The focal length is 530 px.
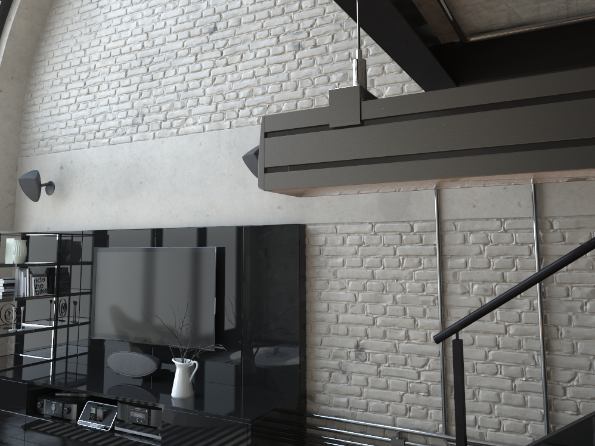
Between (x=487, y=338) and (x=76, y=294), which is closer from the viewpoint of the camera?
(x=487, y=338)

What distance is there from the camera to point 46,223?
204 inches

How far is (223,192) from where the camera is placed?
4189 mm

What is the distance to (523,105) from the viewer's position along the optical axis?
642 mm

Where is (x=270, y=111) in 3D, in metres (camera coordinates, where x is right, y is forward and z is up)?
(-0.21, 4.02, 0.86)

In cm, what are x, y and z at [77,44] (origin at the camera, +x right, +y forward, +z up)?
(-218, 513, 177)

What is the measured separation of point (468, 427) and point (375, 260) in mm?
1139

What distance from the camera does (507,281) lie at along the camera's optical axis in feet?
10.4

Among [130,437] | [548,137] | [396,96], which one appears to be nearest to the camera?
[548,137]

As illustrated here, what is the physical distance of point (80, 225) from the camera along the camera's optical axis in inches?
195

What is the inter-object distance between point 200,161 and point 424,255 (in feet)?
6.52

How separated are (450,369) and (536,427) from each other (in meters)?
0.54

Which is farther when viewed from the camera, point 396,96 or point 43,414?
point 43,414

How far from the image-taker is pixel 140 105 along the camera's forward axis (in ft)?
15.3

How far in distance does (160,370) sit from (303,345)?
1.30 m

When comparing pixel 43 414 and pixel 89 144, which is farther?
pixel 89 144

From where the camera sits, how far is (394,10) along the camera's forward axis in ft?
5.13

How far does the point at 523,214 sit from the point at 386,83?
1247 mm

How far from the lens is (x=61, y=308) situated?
16.0ft

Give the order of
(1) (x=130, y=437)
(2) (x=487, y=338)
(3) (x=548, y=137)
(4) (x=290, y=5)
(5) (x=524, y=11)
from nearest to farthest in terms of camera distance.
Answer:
(3) (x=548, y=137) → (5) (x=524, y=11) → (2) (x=487, y=338) → (1) (x=130, y=437) → (4) (x=290, y=5)

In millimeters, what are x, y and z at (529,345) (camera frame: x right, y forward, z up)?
(1338, 3106, -705)

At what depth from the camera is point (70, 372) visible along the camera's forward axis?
4.39 metres

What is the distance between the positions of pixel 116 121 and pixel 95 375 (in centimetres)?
221
